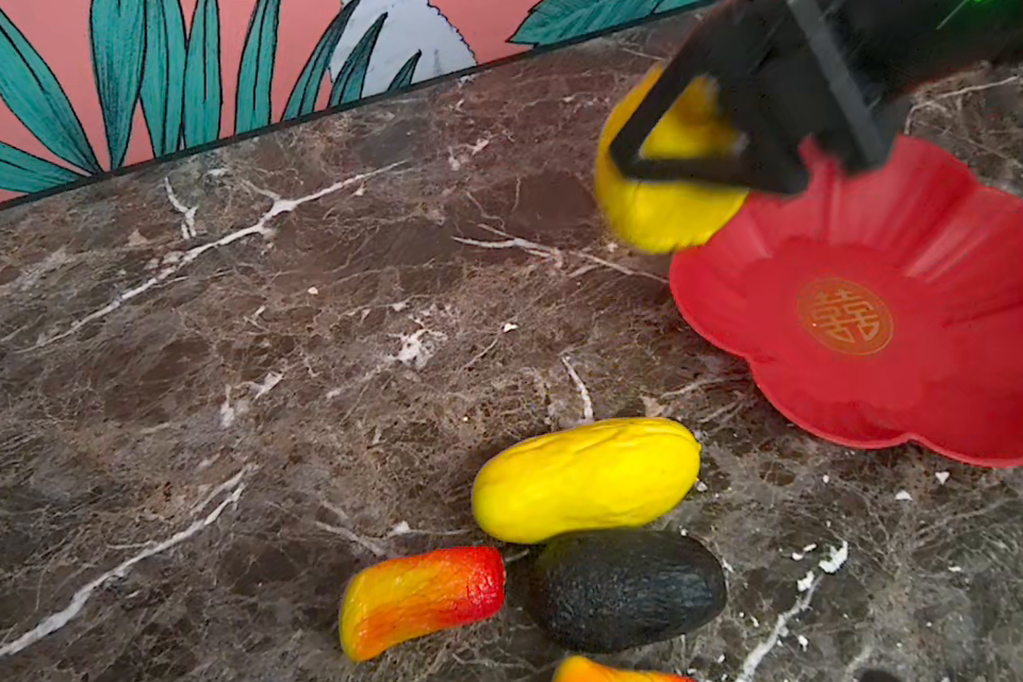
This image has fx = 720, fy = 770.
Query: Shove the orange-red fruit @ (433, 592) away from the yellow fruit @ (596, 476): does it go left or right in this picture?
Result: Left
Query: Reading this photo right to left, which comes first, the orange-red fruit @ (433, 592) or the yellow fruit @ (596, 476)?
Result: The yellow fruit
